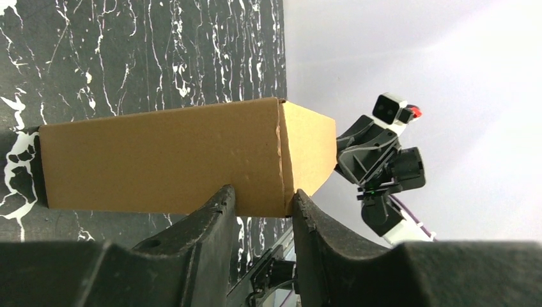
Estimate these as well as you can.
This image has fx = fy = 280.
Q: Tell me if the tool tip is pointed at the cardboard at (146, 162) with no more than 4 cm of miss.
A: No.
Q: What's the approach distance from the fingertips to the cardboard? Tell me briefly.
A: Approximately 2.0 cm.
